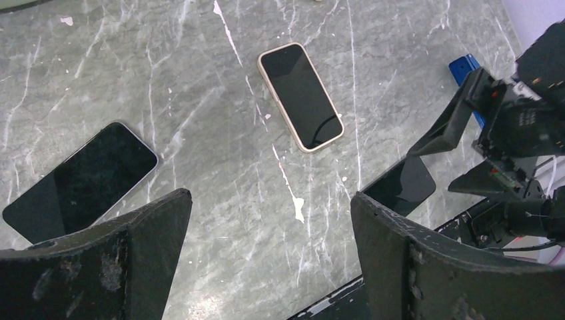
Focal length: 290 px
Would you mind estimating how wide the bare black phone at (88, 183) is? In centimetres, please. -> 6.9 centimetres
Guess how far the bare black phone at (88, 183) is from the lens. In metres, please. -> 0.308 metres
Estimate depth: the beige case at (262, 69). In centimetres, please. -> 39.3 centimetres
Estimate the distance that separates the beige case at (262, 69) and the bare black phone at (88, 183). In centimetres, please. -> 24.9 centimetres
